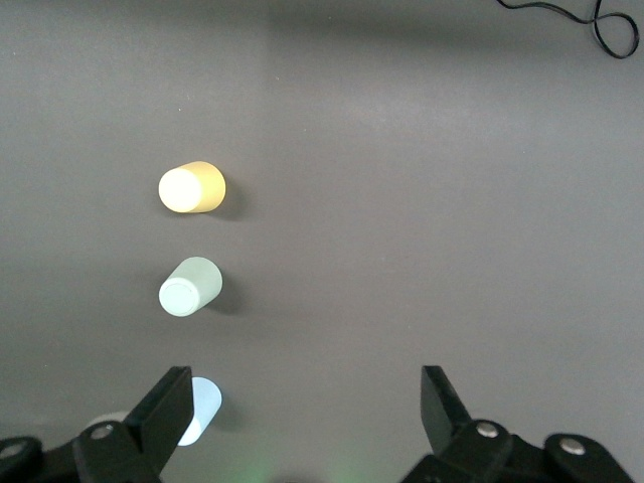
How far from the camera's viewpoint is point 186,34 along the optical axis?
21.17 inches

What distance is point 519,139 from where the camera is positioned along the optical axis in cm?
56.8

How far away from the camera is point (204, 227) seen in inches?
23.43

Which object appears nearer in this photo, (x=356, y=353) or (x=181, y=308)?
(x=181, y=308)

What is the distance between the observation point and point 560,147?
0.570 meters

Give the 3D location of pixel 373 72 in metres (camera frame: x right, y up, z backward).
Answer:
(0.070, 0.241, -0.549)

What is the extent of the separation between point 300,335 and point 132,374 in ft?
0.953

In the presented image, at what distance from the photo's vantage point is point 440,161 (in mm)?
574

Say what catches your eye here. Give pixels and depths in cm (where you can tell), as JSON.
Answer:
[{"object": "light blue cup", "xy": [202, 408], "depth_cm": 60.0}, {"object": "loose black cable", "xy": [604, 24]}, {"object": "yellow cup", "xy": [192, 187], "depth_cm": 48.3}, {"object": "grey-green cup", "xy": [189, 287], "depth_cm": 51.9}]

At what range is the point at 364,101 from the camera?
1.826ft

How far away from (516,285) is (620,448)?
0.366 metres

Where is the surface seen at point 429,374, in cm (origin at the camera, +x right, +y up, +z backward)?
(3.8, -4.8, -14.3)

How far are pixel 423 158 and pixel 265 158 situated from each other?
23.3cm

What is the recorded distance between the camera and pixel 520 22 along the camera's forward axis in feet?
1.759

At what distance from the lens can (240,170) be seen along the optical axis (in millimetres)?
577

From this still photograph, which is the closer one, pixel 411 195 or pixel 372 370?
pixel 411 195

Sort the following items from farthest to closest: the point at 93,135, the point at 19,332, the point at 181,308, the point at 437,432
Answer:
the point at 19,332
the point at 93,135
the point at 181,308
the point at 437,432

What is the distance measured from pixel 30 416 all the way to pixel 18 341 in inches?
5.34
